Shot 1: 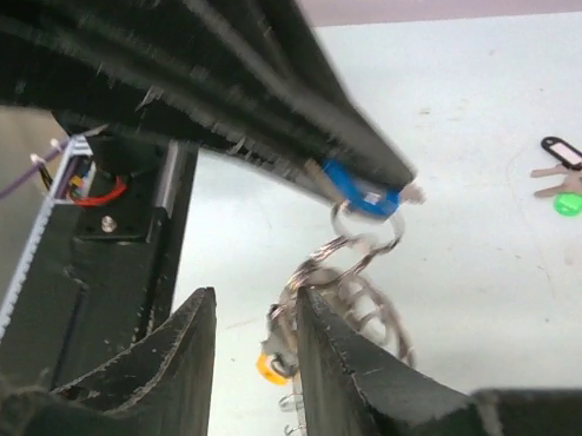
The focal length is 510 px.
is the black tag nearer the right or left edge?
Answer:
right
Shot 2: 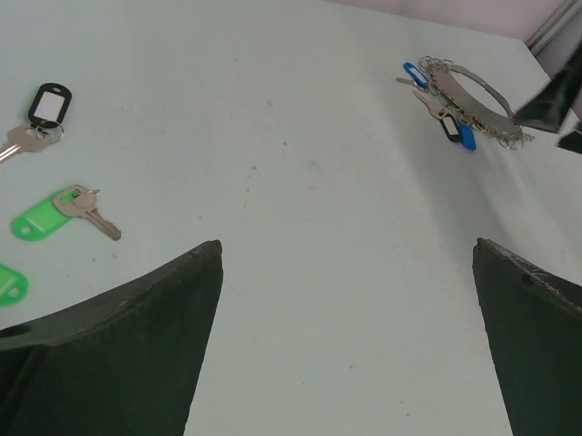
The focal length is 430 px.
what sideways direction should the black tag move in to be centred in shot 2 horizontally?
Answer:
right
